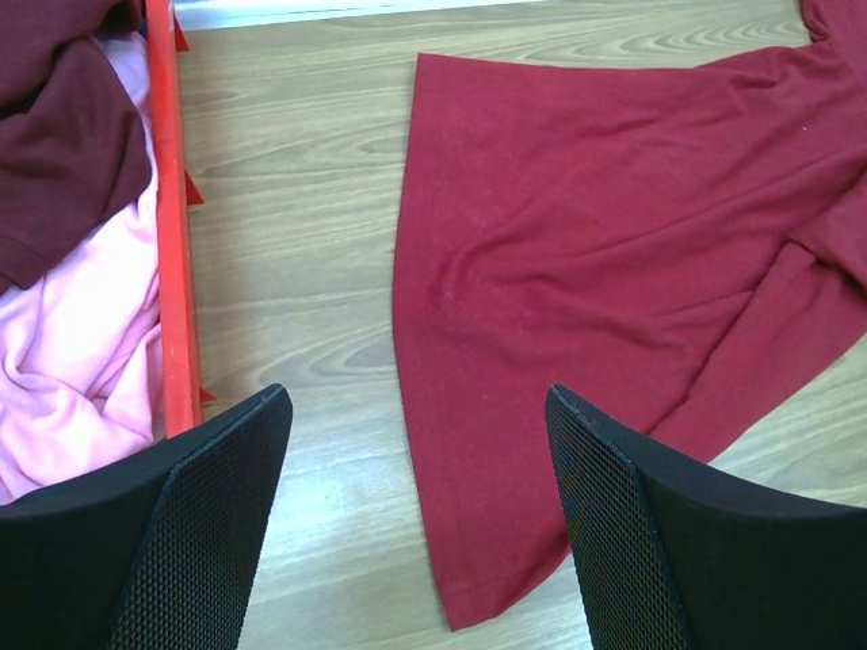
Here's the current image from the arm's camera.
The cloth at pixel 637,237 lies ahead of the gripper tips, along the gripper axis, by 9.1 inches.
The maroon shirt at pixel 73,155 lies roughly 9.7 inches from the fingertips.
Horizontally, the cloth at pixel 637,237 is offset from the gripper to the right.
